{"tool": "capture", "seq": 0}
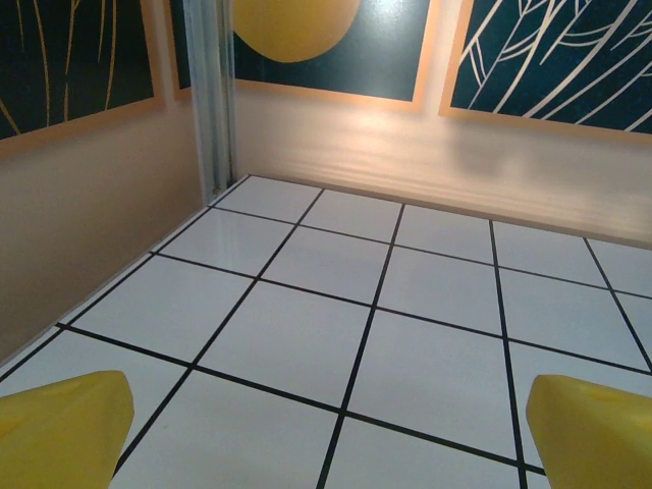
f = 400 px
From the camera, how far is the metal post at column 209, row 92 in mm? 475mm
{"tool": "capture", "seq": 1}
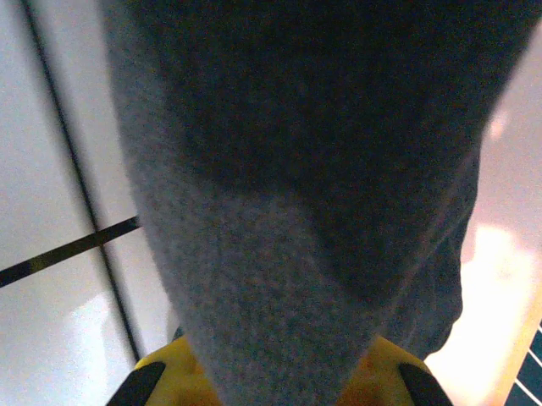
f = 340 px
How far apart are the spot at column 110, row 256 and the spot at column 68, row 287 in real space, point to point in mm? 12mm
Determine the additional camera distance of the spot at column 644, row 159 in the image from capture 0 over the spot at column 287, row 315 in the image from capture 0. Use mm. 104mm
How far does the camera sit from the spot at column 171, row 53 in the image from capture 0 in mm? 421mm
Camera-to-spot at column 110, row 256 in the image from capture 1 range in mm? 91mm
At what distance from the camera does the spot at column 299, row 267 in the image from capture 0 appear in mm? 356mm
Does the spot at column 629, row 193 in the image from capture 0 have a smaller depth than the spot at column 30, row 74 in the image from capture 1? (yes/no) No
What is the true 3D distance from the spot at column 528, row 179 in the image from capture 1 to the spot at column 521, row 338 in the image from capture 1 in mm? 174mm
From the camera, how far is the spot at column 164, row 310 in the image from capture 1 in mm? 110mm
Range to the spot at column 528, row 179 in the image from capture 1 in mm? 286mm
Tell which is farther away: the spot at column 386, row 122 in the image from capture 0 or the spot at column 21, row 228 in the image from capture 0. The spot at column 386, row 122 in the image from capture 0
